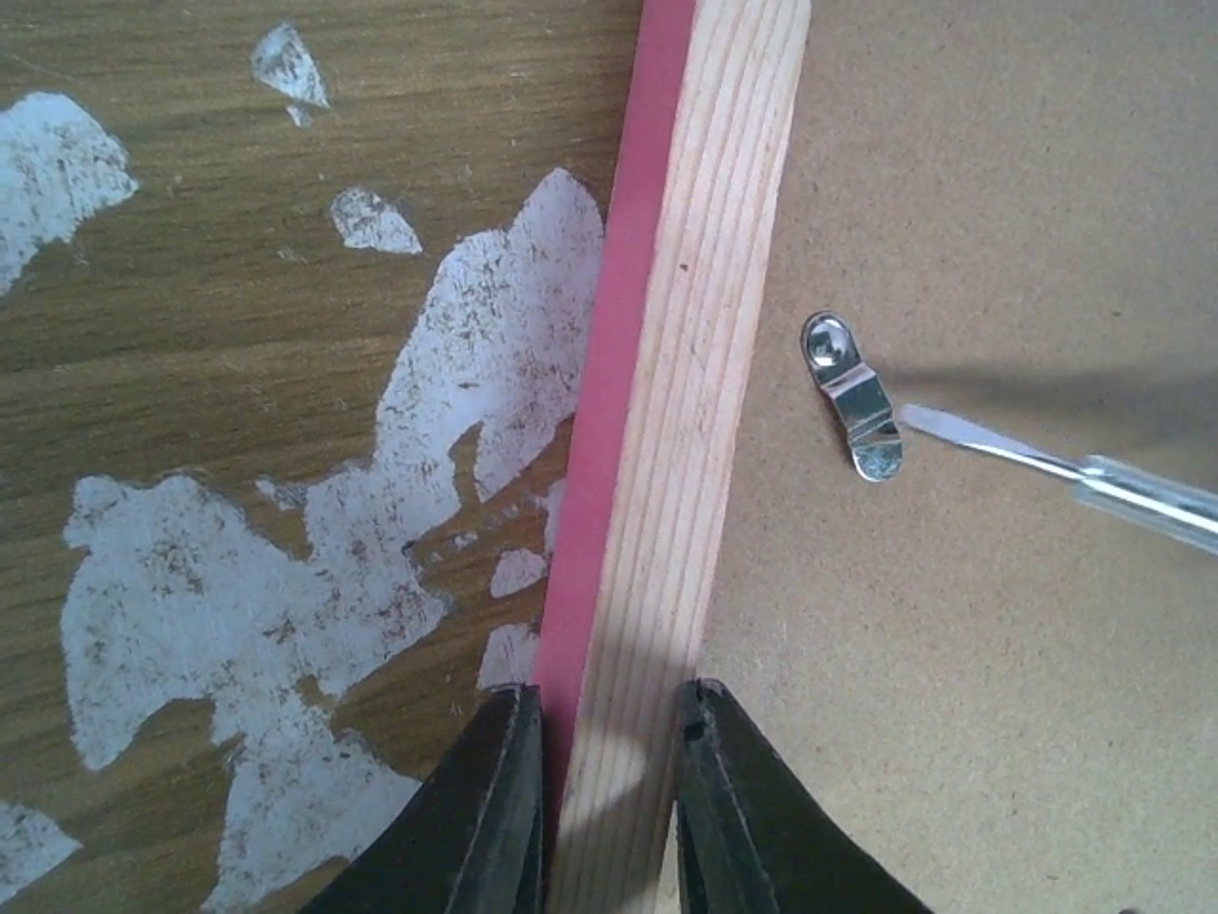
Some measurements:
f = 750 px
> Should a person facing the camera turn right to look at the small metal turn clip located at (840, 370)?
no
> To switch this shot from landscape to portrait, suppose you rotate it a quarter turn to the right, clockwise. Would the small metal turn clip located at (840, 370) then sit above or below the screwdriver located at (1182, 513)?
above
